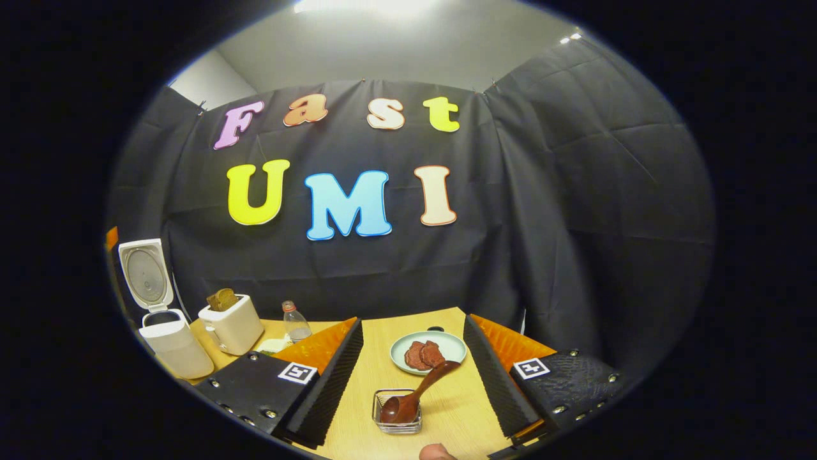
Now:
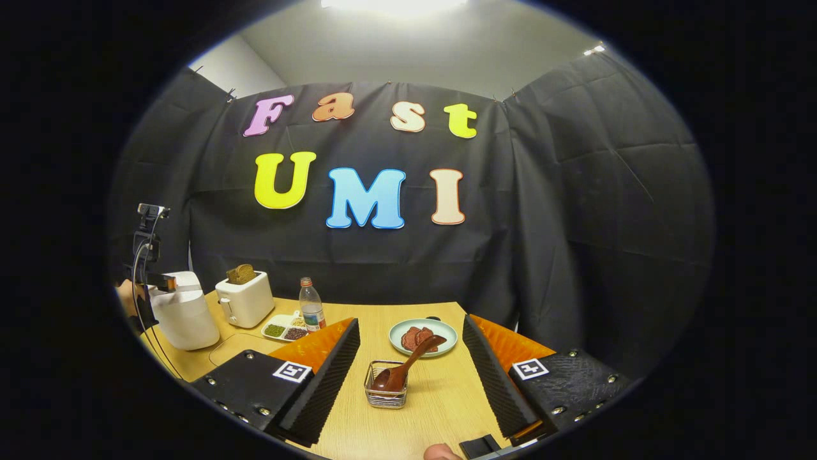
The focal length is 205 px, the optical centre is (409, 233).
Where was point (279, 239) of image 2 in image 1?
[260, 256]
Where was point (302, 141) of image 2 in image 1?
[275, 149]
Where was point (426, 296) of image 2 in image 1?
[425, 305]
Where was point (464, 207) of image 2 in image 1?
[455, 205]
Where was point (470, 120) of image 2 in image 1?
[451, 113]
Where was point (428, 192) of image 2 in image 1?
[414, 192]
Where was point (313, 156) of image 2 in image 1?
[286, 164]
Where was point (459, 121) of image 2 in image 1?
[440, 114]
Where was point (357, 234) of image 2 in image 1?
[342, 245]
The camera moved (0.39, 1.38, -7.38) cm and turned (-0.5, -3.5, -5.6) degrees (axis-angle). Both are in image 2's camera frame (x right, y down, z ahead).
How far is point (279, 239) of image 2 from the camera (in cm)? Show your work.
In image 1: (260, 256)
Lens distortion: too large to triangulate
Estimated depth ≈ 81.6 cm
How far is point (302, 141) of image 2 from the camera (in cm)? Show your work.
In image 1: (275, 149)
Lens distortion: too large to triangulate
Estimated depth ≈ 81.3 cm
